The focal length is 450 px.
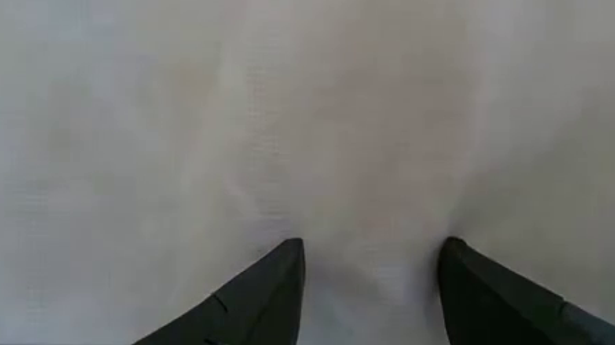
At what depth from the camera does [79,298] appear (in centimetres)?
12.0

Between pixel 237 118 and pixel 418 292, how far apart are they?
6.3 centimetres

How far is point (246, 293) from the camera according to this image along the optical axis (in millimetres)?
74

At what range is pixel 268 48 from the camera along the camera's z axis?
0.112 metres

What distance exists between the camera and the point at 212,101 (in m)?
0.115

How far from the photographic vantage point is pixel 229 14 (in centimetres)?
11.4

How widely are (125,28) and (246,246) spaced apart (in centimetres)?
6.5

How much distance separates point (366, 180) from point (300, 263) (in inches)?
1.06

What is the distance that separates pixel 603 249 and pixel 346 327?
0.064 m

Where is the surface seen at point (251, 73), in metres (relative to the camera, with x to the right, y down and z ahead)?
(-0.014, -0.025, 0.113)

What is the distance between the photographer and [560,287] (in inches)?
4.11

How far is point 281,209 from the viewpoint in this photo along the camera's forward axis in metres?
0.113

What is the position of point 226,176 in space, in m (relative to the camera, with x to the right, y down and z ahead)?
(-0.021, 0.001, 0.114)

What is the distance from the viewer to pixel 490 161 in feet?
0.347

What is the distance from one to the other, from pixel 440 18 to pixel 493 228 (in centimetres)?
5.2

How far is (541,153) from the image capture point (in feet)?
0.345

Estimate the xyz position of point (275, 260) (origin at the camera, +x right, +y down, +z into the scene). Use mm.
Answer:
(-6, 18, 90)
